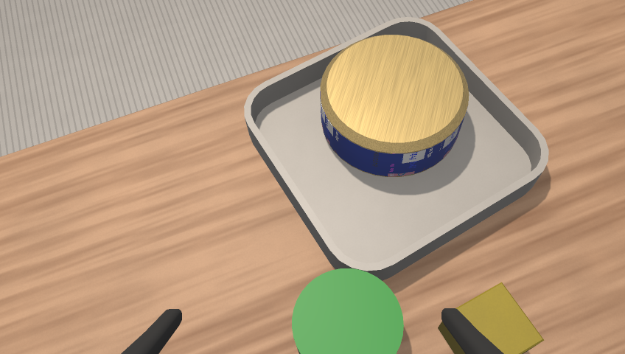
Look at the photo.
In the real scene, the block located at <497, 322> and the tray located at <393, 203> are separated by 0.09 meters, point to point.
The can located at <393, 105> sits 0.30 meters from the camera.
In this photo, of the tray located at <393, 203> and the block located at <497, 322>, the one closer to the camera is the block.
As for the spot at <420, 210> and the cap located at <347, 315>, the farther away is the spot at <420, 210>.
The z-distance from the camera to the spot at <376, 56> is 0.32 meters.
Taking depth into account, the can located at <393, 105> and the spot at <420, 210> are 0.06 meters apart.
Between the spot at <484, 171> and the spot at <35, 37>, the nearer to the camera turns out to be the spot at <484, 171>.
